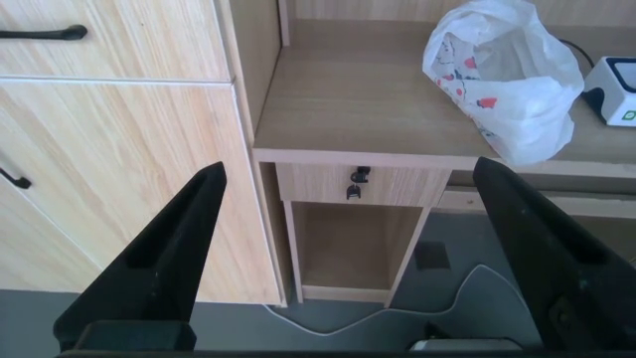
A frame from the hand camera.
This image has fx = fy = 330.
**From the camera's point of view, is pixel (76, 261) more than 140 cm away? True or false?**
False

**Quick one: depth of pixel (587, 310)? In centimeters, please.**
7.4 cm

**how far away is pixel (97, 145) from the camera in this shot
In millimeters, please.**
500 mm

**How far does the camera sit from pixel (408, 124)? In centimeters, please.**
53.4 cm

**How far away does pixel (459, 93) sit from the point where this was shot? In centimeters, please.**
49.3 cm

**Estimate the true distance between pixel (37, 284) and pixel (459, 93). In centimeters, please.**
118.6 cm

